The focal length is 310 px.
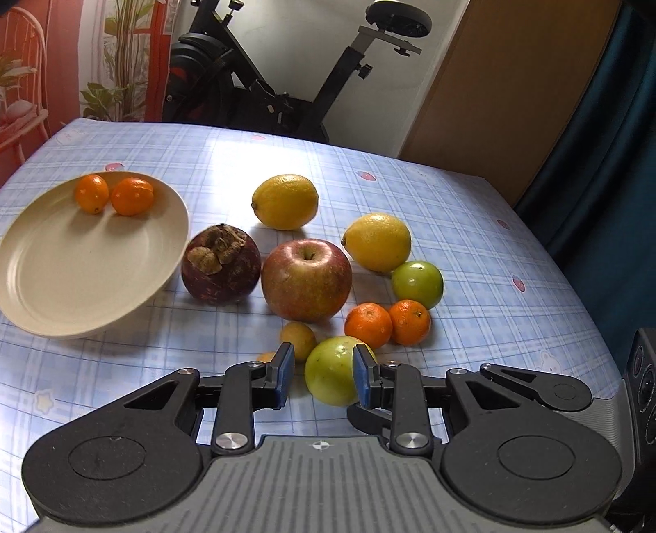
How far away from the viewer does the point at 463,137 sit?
0.57 m

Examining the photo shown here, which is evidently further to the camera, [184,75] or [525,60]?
[184,75]

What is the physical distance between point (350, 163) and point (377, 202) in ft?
0.33

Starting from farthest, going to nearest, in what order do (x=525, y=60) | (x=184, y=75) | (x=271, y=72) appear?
1. (x=271, y=72)
2. (x=184, y=75)
3. (x=525, y=60)

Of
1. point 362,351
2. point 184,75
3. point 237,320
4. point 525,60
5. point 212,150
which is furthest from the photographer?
point 184,75

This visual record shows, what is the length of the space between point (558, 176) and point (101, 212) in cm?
82.0

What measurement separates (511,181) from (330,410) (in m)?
0.67

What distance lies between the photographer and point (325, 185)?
1.236 feet

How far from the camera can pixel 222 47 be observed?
0.80 m

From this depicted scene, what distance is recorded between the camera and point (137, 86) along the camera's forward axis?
714mm

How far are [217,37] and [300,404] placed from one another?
1151mm

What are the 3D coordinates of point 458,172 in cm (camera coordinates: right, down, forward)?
(31.3, -24.0, 62.8)

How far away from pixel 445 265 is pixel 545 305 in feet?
0.59

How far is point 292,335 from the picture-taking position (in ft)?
0.66

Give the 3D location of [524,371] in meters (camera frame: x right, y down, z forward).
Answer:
(0.137, 0.064, 0.167)

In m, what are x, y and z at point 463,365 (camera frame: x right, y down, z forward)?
(0.126, 0.079, 0.247)

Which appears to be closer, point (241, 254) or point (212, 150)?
point (241, 254)

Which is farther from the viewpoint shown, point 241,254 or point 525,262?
point 525,262

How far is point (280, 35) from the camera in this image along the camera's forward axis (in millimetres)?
960

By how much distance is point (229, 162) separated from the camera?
0.36 m

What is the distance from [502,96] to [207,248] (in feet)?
2.11

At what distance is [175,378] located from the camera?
84 mm

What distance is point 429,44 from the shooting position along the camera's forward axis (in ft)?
2.73
